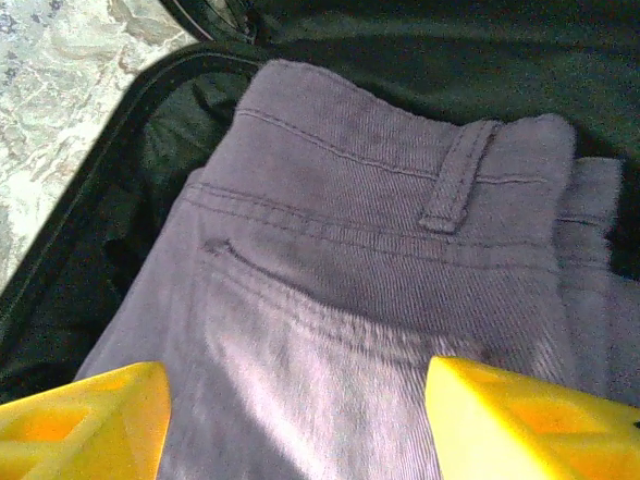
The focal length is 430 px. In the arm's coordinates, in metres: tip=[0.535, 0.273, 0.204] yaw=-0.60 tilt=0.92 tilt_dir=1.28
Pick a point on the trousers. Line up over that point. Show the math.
Trousers: at (379, 284)
Where the gripper would land: (365, 388)
Error right in the picture ~ 0.009 m
Error up in the picture ~ 0.035 m
Picture right, in the arm's axes = (cos(yaw), sin(yaw)) = (cos(-0.60), sin(-0.60)) = (0.825, -0.565)
Picture up, in the arm's axes = (-sin(yaw), cos(yaw)) = (0.565, 0.825)
Move = error right * picture right + error up * picture up = 0.009 * (0.825, -0.565) + 0.035 * (0.565, 0.825) = (0.027, 0.024) m
Target = tip + move = (0.535, 0.273) + (0.027, 0.024) = (0.562, 0.297) m
Distance to move = sqrt(0.027**2 + 0.024**2) = 0.036 m
Already lined up (within 0.02 m)? 0.036 >= 0.02, so no
